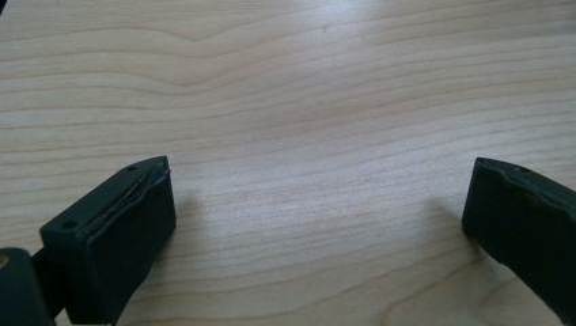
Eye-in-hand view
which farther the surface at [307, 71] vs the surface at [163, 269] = The surface at [307, 71]
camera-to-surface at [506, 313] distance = 3 in
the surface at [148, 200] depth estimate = 3 in
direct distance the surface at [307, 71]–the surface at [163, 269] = 4 in
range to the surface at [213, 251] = 4 in
